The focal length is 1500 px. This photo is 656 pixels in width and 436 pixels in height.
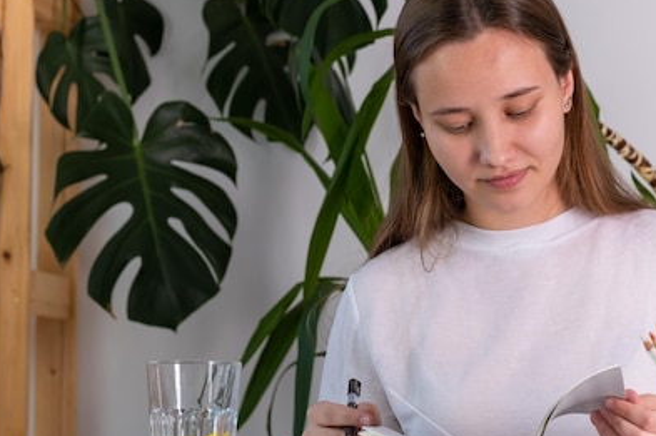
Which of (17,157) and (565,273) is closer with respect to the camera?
(565,273)

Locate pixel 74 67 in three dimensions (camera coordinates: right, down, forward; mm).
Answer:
(-473, -280, 2817)

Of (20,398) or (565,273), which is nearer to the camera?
(565,273)

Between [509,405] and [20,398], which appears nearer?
[509,405]

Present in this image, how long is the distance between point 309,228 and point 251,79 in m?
0.30

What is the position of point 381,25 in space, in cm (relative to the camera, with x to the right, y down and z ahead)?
(10, -36, 283)

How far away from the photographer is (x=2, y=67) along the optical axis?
2.76m

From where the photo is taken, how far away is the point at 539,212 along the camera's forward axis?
177 centimetres

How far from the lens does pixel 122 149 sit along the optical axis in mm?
2700

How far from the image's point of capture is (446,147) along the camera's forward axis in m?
1.63

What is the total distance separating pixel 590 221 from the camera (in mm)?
1761

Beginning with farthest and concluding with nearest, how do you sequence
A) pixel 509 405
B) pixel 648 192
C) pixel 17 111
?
1. pixel 17 111
2. pixel 648 192
3. pixel 509 405

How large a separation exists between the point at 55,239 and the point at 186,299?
0.84 feet

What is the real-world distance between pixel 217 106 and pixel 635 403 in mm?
1692

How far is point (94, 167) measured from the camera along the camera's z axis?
268cm

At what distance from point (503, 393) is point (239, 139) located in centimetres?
137

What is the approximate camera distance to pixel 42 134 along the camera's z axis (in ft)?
9.68

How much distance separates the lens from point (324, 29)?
254cm

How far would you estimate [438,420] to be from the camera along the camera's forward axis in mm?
1653

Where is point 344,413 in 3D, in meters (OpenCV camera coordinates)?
(0.02, 0.19, 1.44)

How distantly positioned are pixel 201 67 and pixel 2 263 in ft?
1.82

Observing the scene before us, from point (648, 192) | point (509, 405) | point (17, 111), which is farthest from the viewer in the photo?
point (17, 111)

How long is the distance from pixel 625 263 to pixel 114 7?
57.0 inches
